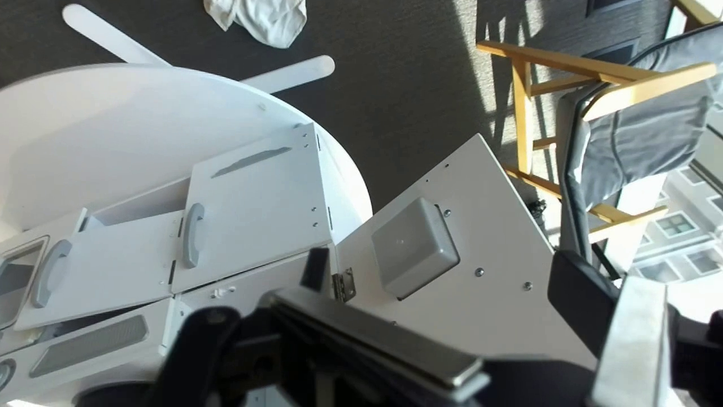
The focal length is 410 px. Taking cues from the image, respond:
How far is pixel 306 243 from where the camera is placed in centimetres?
59.8

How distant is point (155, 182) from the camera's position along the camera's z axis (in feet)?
2.88

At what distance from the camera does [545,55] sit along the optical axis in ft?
4.54

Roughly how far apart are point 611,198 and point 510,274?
1.86 meters

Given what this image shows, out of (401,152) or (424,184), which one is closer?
(424,184)

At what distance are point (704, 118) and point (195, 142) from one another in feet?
5.62

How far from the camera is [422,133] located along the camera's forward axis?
6.061 ft

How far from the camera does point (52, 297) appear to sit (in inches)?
25.64

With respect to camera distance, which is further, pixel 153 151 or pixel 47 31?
pixel 47 31

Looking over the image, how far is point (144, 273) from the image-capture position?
648mm

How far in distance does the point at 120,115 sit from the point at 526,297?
767 millimetres

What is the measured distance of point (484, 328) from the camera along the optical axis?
0.38 metres

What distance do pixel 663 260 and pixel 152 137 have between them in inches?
129.08

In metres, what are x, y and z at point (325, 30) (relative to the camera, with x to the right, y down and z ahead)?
(-0.134, -0.616, 1.455)

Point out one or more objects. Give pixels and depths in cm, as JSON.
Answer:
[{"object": "wood-armed chair", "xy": [639, 135], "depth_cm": 151.5}]

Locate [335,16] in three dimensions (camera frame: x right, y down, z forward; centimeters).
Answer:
(-9.6, -65.3, 142.7)

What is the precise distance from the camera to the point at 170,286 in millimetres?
623

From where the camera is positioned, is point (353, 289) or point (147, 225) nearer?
point (353, 289)
